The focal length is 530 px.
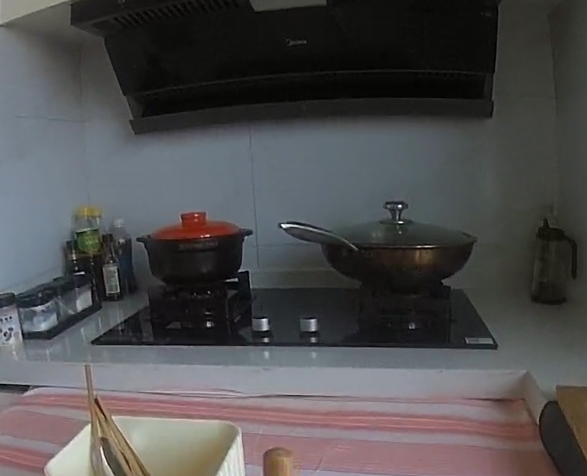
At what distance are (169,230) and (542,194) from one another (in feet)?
2.987

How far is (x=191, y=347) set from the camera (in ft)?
3.032

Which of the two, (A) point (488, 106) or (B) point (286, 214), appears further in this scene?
(B) point (286, 214)

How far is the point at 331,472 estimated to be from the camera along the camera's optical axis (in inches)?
23.11

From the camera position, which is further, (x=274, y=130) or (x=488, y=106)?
(x=274, y=130)

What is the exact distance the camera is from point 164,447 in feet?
1.610

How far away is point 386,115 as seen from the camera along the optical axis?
1305 millimetres

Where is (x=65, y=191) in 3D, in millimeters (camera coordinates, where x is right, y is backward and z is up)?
(-600, -1327, 148)

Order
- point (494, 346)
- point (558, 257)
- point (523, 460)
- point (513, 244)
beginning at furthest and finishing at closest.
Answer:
point (513, 244) → point (558, 257) → point (494, 346) → point (523, 460)

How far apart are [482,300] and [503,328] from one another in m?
0.220

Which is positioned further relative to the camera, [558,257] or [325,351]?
[558,257]

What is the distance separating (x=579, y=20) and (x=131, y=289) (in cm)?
130.9

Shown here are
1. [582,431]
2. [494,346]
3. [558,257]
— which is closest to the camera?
[582,431]

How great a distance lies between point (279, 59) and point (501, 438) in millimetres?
915

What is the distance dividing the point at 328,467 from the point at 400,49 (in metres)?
0.907

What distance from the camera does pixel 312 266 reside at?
137.7 centimetres

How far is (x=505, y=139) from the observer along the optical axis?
126.0 centimetres

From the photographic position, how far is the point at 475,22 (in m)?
1.056

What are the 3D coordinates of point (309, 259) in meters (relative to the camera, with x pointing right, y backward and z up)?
(0.041, -1.378, -0.055)

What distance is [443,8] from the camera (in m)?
1.049

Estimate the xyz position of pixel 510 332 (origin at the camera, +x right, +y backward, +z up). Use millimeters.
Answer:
(410, -931, -162)

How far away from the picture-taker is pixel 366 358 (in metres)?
0.833

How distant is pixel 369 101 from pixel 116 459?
3.255 feet
